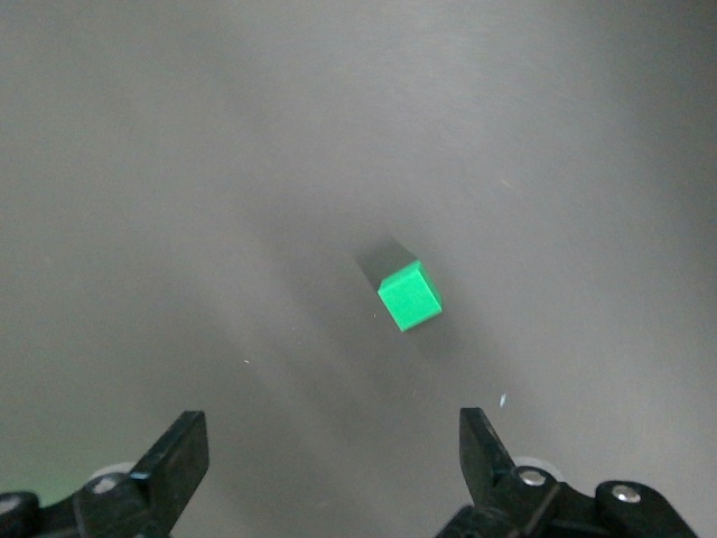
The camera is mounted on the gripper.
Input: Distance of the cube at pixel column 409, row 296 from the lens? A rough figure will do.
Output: Around 32 cm
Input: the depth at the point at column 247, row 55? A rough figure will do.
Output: Around 33 cm
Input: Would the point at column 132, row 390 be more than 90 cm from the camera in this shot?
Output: No
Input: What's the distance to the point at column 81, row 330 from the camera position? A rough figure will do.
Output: Around 41 cm
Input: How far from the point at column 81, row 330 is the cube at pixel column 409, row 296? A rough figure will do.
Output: Around 32 cm
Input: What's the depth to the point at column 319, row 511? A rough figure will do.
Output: Around 41 cm
